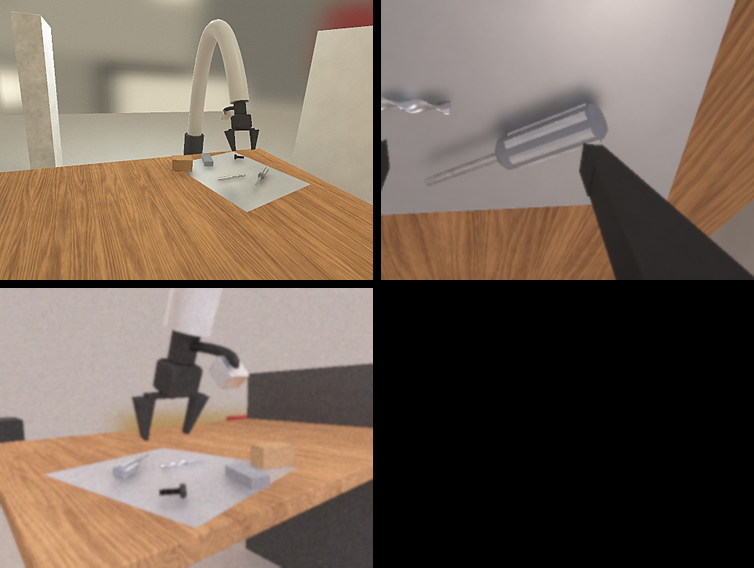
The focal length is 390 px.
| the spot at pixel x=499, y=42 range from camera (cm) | 18.8 |
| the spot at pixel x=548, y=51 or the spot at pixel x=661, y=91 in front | spot at pixel x=548, y=51 |
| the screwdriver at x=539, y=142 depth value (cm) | 22.9 |
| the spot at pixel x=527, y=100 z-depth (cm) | 22.5 |
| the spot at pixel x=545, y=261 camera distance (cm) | 44.8 |
